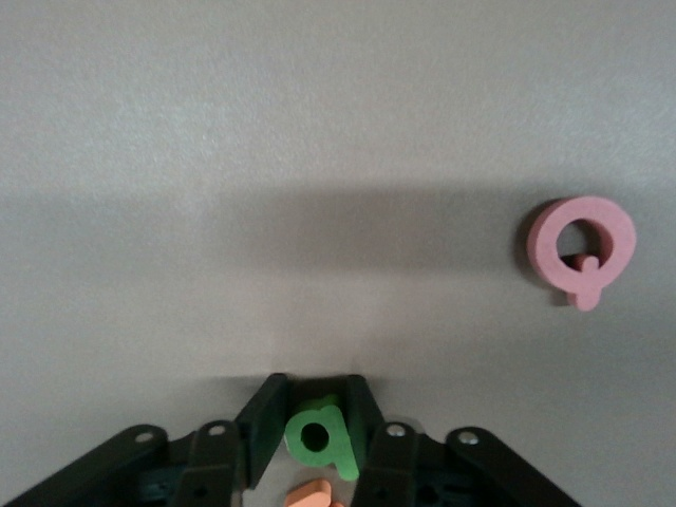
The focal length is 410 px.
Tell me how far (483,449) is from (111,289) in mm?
135

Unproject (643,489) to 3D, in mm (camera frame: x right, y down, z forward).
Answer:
(120, 92, 162)

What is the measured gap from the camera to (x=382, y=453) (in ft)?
0.34

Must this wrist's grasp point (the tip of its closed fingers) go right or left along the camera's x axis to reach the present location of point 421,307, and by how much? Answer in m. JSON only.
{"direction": "right", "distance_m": 0.040}

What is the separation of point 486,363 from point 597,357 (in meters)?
0.04

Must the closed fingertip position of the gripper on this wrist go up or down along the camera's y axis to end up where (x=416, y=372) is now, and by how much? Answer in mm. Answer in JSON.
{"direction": "up", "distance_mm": 19}

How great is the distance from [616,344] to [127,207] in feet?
0.61

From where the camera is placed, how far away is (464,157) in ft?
0.46

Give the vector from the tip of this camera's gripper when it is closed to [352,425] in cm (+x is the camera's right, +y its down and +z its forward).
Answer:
(1.4, -0.6, -2.7)

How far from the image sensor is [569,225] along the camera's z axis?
14.3 cm

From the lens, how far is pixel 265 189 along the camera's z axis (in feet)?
0.47

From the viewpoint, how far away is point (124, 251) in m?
0.15

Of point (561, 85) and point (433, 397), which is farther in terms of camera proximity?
point (433, 397)

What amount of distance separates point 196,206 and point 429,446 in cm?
10.9

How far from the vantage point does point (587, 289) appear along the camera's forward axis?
139 mm

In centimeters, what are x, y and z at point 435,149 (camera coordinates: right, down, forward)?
(3.2, -3.7, 14.0)

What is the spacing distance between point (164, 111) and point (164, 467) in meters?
0.11

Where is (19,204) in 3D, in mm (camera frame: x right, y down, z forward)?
(-115, -19, 145)

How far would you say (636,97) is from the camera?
0.14m

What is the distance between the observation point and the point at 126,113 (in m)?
0.14

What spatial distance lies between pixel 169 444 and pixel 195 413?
0.139 feet

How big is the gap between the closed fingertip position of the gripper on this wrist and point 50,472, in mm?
111

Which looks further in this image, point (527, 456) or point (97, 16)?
point (527, 456)

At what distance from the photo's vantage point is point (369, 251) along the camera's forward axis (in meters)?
0.15
